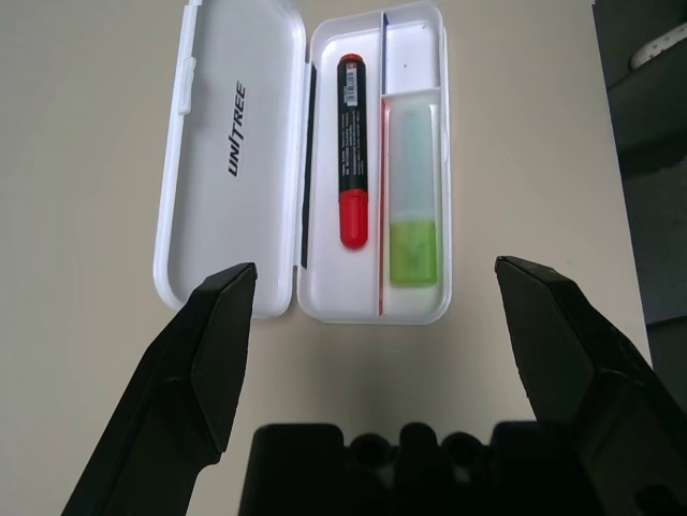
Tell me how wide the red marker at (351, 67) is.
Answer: 1.6 cm.
